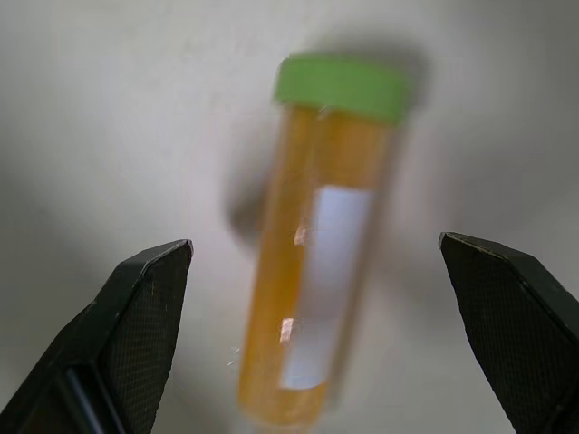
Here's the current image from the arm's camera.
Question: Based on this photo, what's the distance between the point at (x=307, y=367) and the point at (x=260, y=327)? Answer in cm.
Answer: around 1.9 cm

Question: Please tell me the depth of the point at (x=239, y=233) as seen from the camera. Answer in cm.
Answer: around 12.5 cm

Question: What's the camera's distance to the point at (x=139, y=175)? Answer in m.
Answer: around 0.125 m

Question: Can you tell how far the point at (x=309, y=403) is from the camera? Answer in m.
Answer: around 0.112 m

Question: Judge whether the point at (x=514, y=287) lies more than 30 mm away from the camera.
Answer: yes

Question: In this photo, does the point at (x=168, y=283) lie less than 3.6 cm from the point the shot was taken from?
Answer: no

